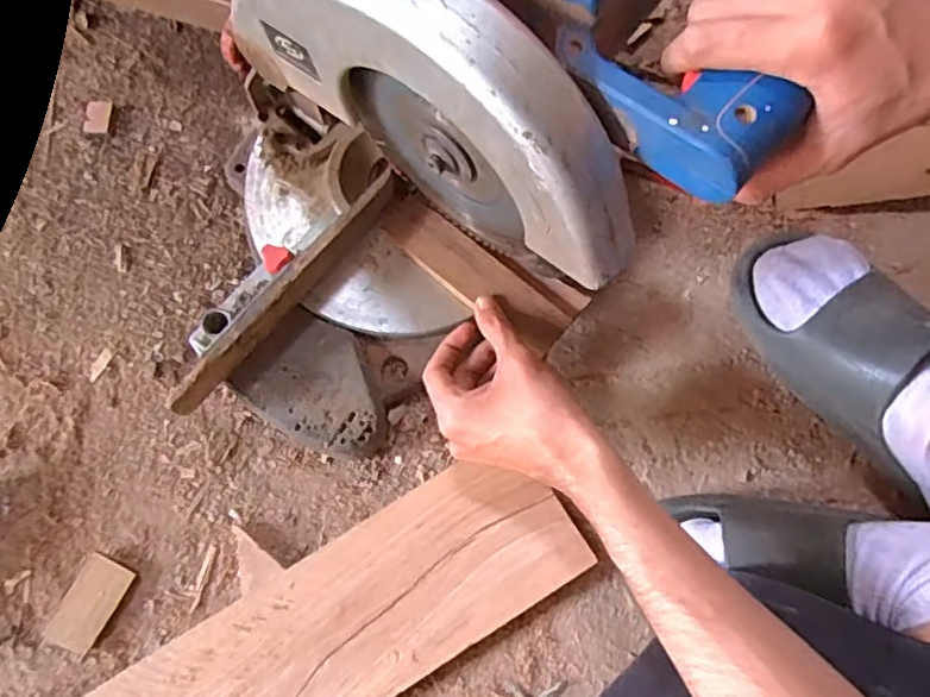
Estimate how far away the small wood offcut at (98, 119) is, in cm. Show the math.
Edges: (97, 100), (97, 134)
Actual span ~ 2.8 cm
Span in the image = 134 - 100 = 34 px
Focal length ~ 670 px
Depth = focal length * actual span / span in the image = 670 * 2.8 / 34 = 55.2 cm
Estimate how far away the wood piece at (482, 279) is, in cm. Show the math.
Edges: (384, 213), (569, 326)
Actual span ~ 15.3 cm
Span in the image = sqrt((569 - 384)**2 + (326 - 213)**2) = 217 px
Depth = focal length * actual span / span in the image = 670 * 15.3 / 217 = 47.2 cm
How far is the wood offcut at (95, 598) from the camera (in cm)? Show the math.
Edges: (115, 561), (62, 648)
Actual span ~ 7.0 cm
Span in the image = sqrt((115 - 62)**2 + (648 - 561)**2) = 102 px
Depth = focal length * actual span / span in the image = 670 * 7.0 / 102 = 46.0 cm
